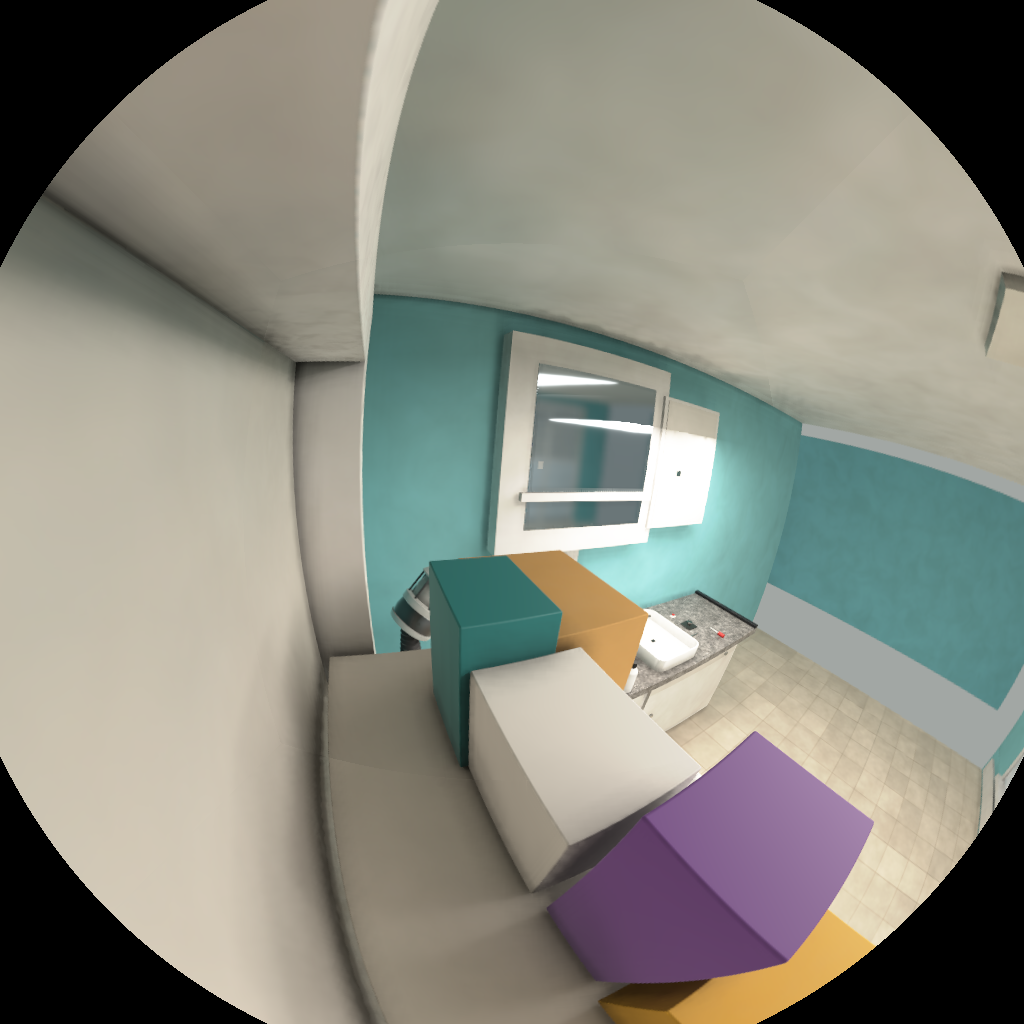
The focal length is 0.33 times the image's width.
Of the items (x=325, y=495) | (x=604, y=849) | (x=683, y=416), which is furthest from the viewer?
(x=683, y=416)

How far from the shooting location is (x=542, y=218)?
619mm

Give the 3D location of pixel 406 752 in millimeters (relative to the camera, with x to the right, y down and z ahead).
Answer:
(-131, 298, 337)

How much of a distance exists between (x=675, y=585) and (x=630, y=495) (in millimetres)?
1175

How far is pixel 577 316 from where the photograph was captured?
1.400m

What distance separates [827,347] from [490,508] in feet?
5.697

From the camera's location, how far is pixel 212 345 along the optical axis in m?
0.138

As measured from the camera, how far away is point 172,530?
0.372ft

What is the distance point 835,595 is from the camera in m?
3.648

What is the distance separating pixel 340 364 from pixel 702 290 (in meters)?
1.104

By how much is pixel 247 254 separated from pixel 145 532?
12.9 cm

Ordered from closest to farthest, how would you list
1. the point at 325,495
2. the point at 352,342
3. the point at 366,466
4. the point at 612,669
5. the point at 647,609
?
1. the point at 352,342
2. the point at 612,669
3. the point at 325,495
4. the point at 366,466
5. the point at 647,609

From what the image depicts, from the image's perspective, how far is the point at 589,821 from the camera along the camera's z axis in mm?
145

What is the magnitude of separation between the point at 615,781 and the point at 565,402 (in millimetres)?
1540

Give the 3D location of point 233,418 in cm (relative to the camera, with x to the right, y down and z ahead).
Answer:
(-21.1, -7.1, 19.2)

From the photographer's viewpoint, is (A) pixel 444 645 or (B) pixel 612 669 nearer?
(A) pixel 444 645

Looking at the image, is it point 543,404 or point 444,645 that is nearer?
point 444,645

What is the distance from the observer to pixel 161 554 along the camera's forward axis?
0.101m

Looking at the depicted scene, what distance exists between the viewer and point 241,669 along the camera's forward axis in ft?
0.580

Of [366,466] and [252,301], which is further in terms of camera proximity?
[366,466]

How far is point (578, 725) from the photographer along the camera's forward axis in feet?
0.751

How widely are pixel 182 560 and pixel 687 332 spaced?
177.4 centimetres

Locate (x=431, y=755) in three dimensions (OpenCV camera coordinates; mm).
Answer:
(-99, 300, 340)
